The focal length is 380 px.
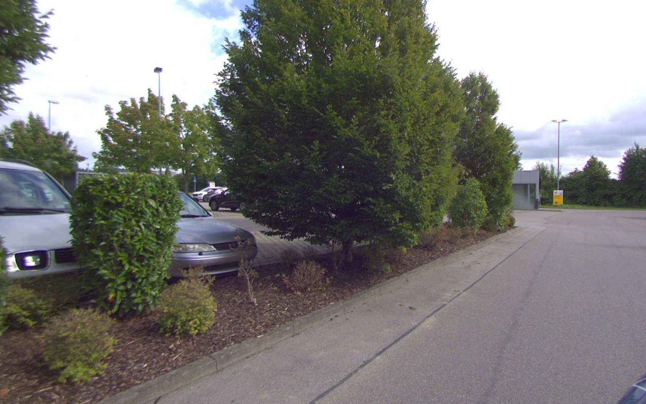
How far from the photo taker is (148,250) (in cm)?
394

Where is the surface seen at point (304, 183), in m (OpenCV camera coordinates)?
(-0.25, -0.25, 5.24)

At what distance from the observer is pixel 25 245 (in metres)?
3.83

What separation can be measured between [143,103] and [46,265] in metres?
23.6

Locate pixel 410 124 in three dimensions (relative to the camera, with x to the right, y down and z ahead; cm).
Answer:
(118, -100, 512)

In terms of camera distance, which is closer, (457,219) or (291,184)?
(291,184)

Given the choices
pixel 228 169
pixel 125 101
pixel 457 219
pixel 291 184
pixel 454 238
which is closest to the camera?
pixel 291 184

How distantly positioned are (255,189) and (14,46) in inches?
124

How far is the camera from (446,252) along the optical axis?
343 inches

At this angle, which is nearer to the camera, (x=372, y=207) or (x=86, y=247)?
(x=86, y=247)

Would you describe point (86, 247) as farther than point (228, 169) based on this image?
No

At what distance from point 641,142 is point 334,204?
217ft

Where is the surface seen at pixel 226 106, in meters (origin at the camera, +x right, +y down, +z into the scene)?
(-1.56, -1.50, 6.26)

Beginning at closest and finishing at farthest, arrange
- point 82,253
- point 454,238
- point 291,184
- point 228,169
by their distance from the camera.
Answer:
point 82,253 → point 291,184 → point 228,169 → point 454,238

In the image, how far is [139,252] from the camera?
12.8ft

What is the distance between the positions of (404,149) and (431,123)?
861mm

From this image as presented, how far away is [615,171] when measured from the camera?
54.3 meters

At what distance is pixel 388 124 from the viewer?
196 inches

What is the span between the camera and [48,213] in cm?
443

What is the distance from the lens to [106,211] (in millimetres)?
3709

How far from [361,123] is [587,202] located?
63.0m

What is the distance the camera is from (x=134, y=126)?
24.6 metres

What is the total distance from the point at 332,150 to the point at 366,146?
1.68 feet
